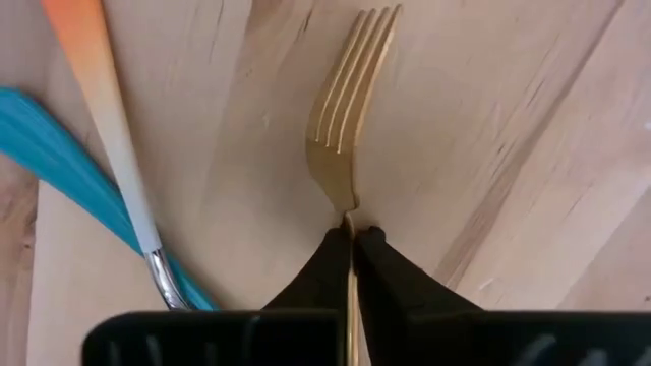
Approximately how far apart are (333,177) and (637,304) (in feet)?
0.413

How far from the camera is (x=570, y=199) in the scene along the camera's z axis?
103 mm

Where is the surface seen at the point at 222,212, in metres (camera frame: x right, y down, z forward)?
(-0.030, 0.008, 0.098)

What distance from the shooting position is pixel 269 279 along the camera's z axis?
0.108 metres

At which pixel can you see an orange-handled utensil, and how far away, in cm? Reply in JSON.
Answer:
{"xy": [97, 121], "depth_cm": 8.1}

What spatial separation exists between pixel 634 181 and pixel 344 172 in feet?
0.301

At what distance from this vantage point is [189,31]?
0.261ft

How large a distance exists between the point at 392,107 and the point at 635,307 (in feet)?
0.403

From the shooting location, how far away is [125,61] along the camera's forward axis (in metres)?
0.081

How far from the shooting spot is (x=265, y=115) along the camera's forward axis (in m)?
0.088

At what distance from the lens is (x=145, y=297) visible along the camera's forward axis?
0.352 feet

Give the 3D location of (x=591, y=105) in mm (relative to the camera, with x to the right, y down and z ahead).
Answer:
(76, -23, 92)

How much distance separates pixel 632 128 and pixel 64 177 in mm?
159

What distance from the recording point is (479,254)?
10.9 cm

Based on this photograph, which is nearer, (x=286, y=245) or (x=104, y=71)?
(x=104, y=71)

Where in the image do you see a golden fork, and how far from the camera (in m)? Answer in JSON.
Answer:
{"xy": [350, 102], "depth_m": 0.087}

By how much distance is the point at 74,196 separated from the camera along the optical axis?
0.088 m

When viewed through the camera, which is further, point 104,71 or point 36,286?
point 36,286
